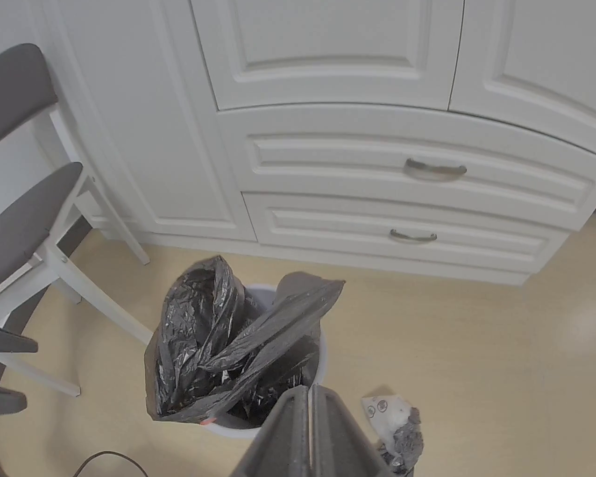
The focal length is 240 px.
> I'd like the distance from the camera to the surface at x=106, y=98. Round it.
43cm
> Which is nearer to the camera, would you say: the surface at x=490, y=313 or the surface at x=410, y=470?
the surface at x=410, y=470
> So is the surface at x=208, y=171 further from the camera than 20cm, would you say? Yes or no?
yes
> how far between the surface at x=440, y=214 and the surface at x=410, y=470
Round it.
51cm
